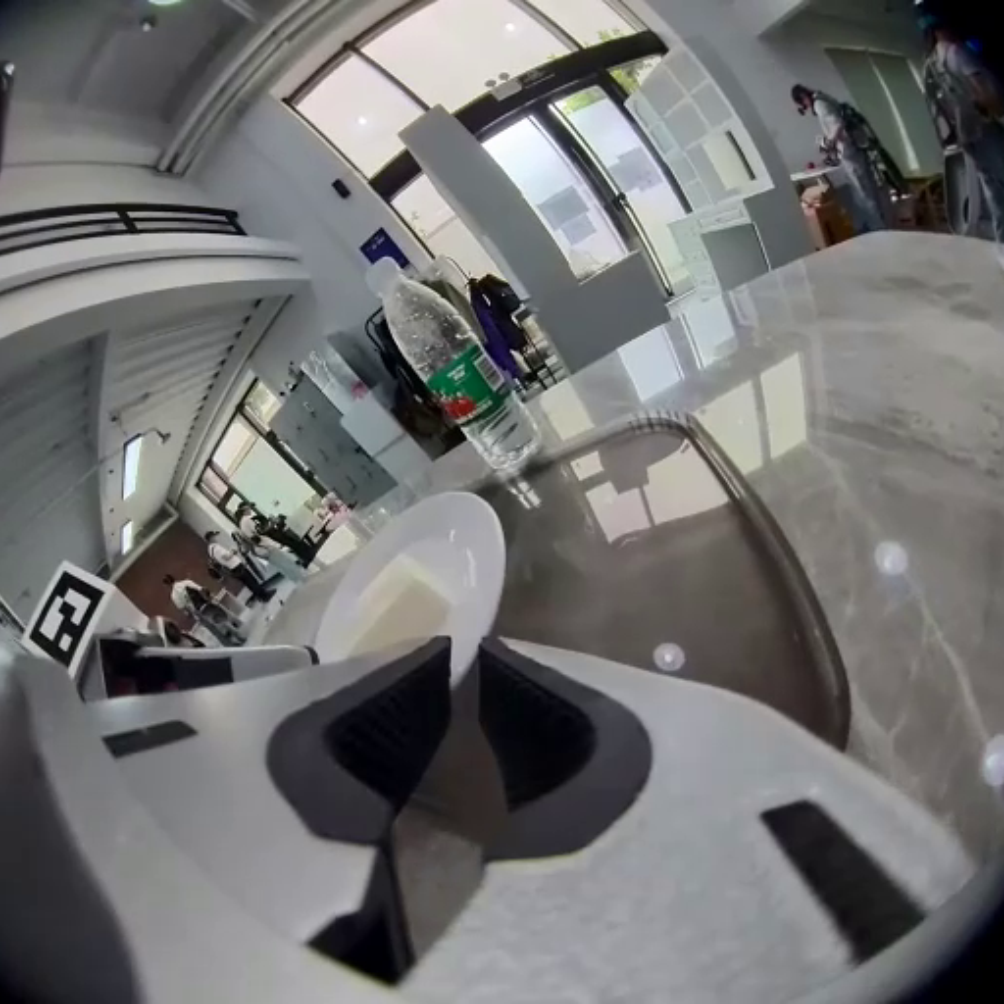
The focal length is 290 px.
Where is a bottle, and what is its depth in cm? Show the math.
Position in the image: (442, 346)
Opposite edges: (424, 380), (479, 339)
Span in the image = √((479 - 424)² + (380 - 339)²) = 69 px
Physical span ≈ 6.0 cm
Distance = focal length × physical span / span in the image = 290 × 6.0 / 69 = 25.2 cm
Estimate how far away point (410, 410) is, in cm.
267.6
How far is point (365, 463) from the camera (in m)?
3.08
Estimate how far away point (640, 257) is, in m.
1.08
